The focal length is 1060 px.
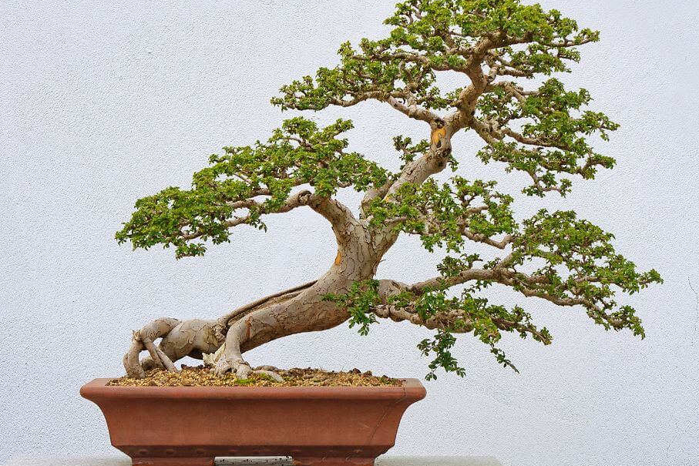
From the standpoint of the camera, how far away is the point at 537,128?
2.72 metres

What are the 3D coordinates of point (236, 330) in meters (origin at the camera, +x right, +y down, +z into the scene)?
(-0.31, 0.26, 2.84)

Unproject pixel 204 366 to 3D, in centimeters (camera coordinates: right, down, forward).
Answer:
(-39, 36, 283)

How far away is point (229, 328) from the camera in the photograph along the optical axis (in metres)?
2.90

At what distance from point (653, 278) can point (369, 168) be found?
2.51ft

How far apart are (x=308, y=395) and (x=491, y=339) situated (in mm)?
449

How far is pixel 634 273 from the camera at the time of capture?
2641 mm

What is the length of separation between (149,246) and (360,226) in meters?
0.57

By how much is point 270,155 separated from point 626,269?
3.05 ft

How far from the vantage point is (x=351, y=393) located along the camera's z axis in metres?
2.48

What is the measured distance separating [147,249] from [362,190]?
0.56 m

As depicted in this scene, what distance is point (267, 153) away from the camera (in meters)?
2.68

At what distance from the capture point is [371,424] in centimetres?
253

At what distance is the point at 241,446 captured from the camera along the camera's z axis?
2.53 m

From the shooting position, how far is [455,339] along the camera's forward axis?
2662 millimetres

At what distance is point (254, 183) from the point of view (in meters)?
2.63

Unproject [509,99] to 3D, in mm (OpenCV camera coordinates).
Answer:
(425, -354, 2825)

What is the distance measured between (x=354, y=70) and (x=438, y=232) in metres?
0.54
